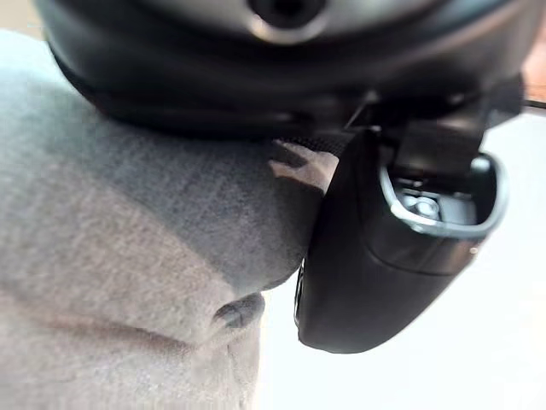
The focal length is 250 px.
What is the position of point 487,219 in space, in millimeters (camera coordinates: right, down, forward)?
(42, 0, 53)

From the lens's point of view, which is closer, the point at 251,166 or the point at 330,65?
the point at 330,65

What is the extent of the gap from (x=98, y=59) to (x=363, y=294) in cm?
7.4

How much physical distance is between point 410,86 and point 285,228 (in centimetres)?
4.4

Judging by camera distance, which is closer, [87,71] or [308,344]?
[87,71]

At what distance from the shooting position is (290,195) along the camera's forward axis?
2.86 inches

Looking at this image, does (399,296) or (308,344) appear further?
(308,344)

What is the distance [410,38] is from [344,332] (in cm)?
7.4

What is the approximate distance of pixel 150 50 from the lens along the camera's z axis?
42mm

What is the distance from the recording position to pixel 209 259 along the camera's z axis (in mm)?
61

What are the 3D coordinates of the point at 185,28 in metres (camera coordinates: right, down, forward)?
(-0.015, -0.029, 0.038)

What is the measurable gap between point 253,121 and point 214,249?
0.031m

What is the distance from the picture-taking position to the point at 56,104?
55 mm

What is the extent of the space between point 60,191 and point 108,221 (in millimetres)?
10

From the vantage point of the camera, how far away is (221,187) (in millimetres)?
63

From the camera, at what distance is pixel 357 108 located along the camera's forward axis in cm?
5.4

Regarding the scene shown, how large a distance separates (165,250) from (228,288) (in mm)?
18

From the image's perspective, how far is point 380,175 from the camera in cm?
5.4

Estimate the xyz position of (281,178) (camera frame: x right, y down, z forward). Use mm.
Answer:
(-1, -11, 71)

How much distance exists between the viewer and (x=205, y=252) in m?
0.061

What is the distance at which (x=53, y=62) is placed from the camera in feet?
0.213
